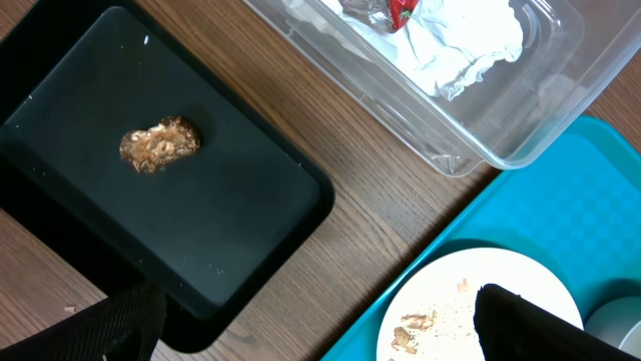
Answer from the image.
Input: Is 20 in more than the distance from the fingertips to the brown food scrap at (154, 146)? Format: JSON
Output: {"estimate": true}
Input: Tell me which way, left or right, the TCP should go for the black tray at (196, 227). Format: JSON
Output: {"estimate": "left"}
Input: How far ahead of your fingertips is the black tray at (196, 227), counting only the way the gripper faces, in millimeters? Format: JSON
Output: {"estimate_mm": 177}
